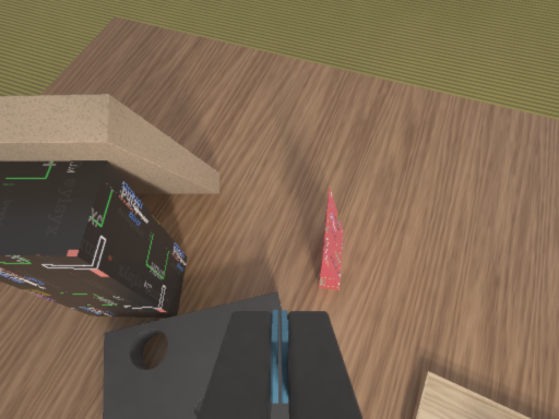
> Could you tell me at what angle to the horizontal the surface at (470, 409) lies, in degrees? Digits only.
0
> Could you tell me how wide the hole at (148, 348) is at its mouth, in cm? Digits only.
3.4
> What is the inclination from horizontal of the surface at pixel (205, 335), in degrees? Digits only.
0
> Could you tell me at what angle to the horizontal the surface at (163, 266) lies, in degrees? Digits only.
90
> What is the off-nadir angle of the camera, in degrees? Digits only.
28
